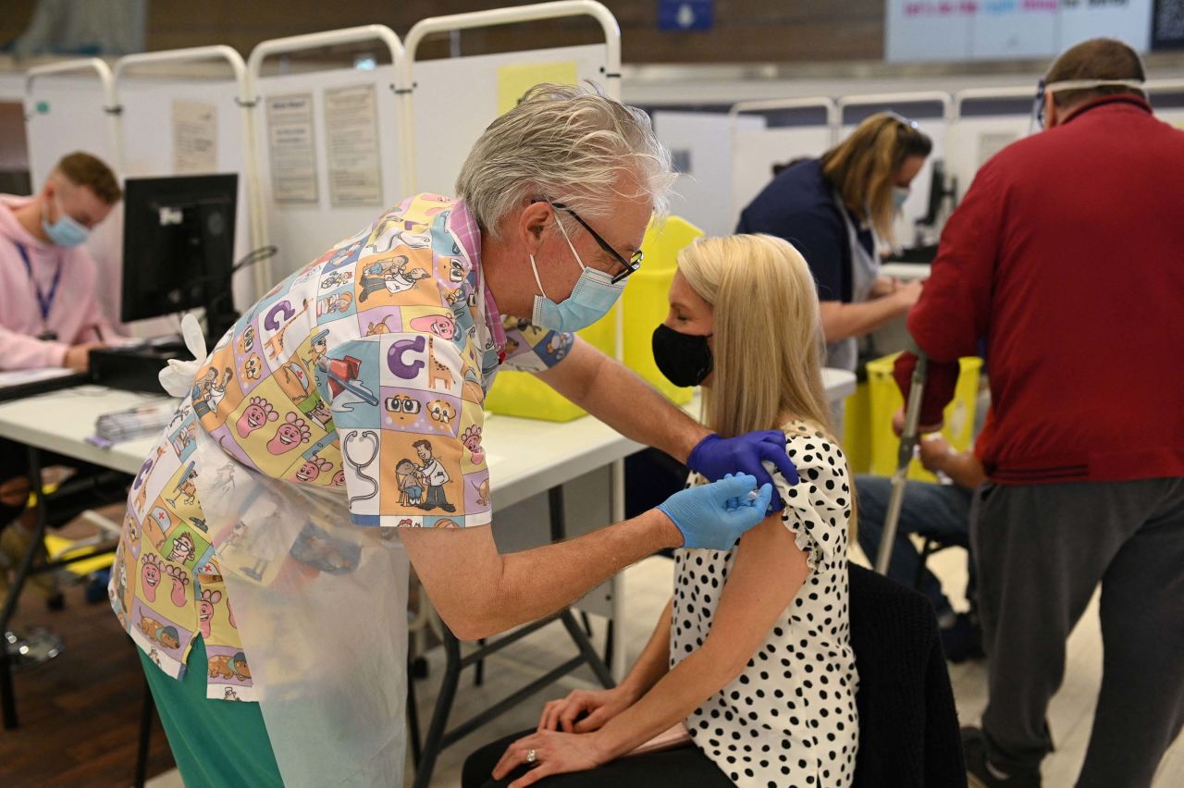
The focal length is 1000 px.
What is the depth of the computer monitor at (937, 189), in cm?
516.6
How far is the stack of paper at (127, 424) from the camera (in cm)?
216.4
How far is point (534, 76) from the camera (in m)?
2.252
